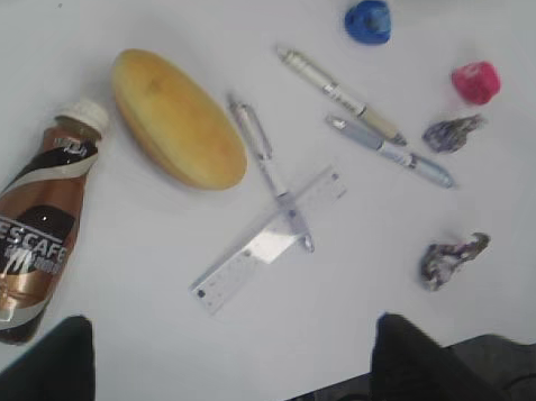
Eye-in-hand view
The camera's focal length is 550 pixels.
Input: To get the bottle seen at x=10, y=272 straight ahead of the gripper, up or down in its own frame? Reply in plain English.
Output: In the gripper's own frame, the vertical direction toward the bottle seen at x=10, y=272 is down.
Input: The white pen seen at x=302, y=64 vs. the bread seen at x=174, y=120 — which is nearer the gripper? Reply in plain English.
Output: Relative to the fingertips, the closer of the white pen seen at x=302, y=64 and the bread seen at x=174, y=120 is the bread.
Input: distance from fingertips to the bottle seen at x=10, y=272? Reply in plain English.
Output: The gap from the gripper tips to the bottle seen at x=10, y=272 is around 242 millimeters.
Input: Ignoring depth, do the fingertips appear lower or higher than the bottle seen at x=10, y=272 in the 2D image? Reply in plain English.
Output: The fingertips are lower in the 2D image.
